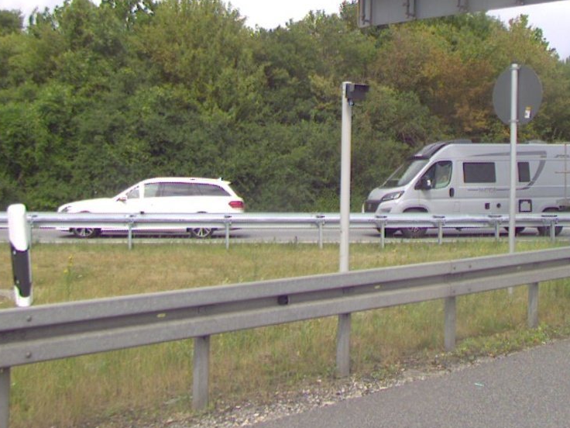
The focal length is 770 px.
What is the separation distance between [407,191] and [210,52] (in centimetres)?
1149

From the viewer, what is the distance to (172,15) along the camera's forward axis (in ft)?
95.0

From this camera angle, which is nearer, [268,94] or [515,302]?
[515,302]

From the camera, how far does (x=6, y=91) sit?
1160 inches

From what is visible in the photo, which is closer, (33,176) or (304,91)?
(33,176)

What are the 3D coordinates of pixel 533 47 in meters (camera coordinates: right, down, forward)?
(10.66, -6.85, 32.77)

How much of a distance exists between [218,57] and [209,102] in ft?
6.08

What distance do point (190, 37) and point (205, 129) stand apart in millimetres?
3702

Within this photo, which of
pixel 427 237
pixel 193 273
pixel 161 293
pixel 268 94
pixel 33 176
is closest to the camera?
pixel 161 293

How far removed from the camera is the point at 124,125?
27.7 meters

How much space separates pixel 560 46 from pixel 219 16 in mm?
14506

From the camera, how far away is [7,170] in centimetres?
2741

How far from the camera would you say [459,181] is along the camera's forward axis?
2019 centimetres

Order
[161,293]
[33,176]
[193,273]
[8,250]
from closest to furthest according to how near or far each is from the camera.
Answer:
[161,293] → [193,273] → [8,250] → [33,176]

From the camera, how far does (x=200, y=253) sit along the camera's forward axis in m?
14.5

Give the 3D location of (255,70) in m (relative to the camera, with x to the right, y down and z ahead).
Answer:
(-1.14, -5.31, 29.37)

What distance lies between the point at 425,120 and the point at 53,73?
15.2 m

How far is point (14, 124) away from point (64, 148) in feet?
6.21

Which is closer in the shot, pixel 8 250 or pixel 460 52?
pixel 8 250

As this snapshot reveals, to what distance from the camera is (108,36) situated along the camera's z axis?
29.6 metres

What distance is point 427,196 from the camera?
20.0 metres

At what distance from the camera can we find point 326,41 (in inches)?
1339

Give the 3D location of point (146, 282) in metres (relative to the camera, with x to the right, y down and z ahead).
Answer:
(-2.00, 0.94, 11.11)
